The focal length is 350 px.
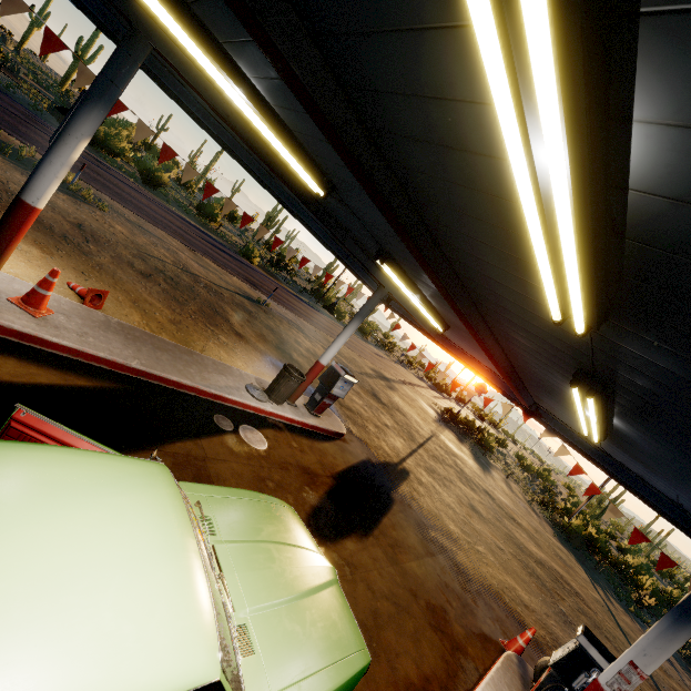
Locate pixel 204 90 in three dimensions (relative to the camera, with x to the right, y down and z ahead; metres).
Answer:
(-1.92, -3.48, 4.88)

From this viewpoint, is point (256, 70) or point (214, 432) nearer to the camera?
point (256, 70)

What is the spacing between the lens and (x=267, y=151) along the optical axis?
5.72m

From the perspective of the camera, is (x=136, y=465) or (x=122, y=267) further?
(x=122, y=267)

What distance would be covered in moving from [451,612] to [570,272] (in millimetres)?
7405

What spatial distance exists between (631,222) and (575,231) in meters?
0.21

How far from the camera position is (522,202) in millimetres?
1602

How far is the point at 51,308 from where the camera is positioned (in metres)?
5.53

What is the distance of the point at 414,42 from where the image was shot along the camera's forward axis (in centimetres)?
158

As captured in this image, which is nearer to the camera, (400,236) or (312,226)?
(400,236)

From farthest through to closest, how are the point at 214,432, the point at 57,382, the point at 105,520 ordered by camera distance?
the point at 214,432
the point at 57,382
the point at 105,520

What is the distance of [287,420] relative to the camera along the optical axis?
8705mm

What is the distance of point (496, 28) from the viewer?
3.63 feet

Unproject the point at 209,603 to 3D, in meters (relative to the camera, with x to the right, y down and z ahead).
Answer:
(-0.79, 1.50, 2.05)

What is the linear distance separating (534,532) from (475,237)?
20873 millimetres

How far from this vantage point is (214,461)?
5.53m

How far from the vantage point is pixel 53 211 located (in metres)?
9.00

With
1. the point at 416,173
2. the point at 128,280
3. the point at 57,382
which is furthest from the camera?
the point at 128,280

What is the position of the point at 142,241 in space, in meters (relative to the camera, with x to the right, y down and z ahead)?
(-6.95, -3.56, 12.19)

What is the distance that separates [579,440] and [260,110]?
911 cm

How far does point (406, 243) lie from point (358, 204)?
4.30ft

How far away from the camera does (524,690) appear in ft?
19.2

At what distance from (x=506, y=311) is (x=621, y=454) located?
4.54 m
